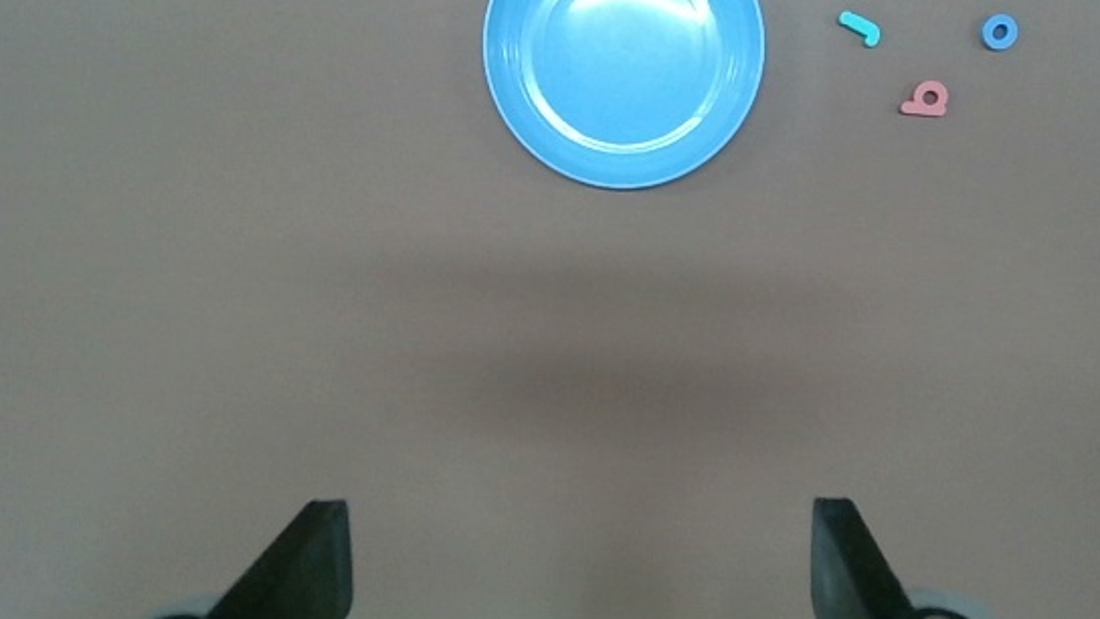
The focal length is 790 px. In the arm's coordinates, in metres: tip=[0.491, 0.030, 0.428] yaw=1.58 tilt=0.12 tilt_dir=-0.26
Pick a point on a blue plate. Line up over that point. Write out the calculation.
Blue plate: pixel (621, 43)
Going straight down, the gripper lands at: (637, 186)
Error right in the picture ~ -0.010 m
Error up in the picture ~ 0.101 m
Picture right, in the arm's axes = (cos(yaw), sin(yaw)) = (cos(1.58), sin(1.58)) = (-0.009, 1.000)
Picture up, in the arm's axes = (-sin(yaw), cos(yaw)) = (-1.000, -0.009)
Move = error right * picture right + error up * picture up = -0.010 * (-0.009, 1.000) + 0.101 * (-1.000, -0.009) = (-0.101, -0.011) m
Target = tip + move = (0.491, 0.030) + (-0.101, -0.011) = (0.390, 0.019) m
Distance to move = sqrt((-0.101)**2 + (-0.011)**2) = 0.102 m
Lined up before the move (within 0.02 m)? 0.102 >= 0.02, so no
